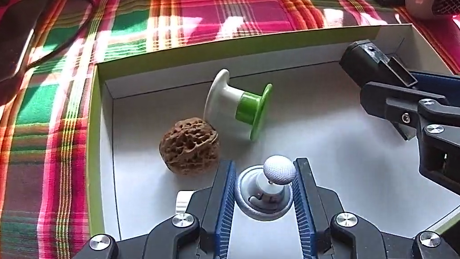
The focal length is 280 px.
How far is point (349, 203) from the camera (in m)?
0.14
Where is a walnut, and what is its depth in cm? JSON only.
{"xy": [191, 144], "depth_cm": 13.1}
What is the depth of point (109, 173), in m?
0.13
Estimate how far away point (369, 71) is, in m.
0.16
